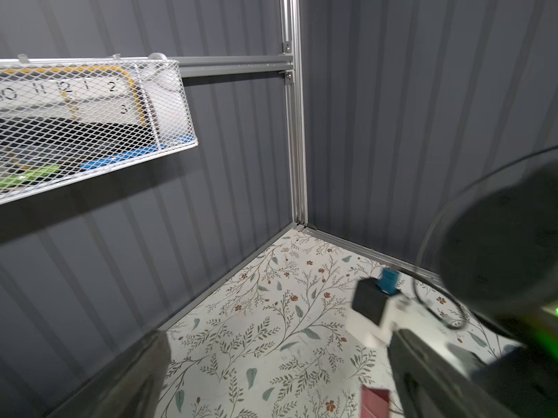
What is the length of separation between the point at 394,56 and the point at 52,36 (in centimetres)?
57.9

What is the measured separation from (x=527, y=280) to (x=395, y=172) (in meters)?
0.54

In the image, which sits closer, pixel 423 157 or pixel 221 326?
pixel 221 326

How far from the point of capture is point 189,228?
1.722ft

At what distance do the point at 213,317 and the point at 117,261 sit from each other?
0.22 metres

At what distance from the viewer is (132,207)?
42.2cm

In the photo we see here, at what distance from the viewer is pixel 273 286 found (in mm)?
566

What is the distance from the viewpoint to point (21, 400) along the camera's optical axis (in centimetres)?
36.3

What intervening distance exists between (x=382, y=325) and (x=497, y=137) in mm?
467

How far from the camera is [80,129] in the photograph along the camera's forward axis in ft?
0.86

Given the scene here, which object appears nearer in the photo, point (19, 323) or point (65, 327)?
point (19, 323)

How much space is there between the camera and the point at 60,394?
15.88 inches

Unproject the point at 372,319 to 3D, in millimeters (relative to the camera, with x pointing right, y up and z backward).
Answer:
(76, -84, -192)

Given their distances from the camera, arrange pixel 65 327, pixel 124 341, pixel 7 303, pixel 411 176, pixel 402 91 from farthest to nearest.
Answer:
1. pixel 411 176
2. pixel 402 91
3. pixel 124 341
4. pixel 65 327
5. pixel 7 303

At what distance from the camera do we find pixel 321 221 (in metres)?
0.81

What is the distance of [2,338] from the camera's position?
33.0 cm

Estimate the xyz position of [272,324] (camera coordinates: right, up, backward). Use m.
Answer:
(-0.013, -0.221, -0.478)

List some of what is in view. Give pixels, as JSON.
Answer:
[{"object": "white mesh basket", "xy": [60, 138]}]
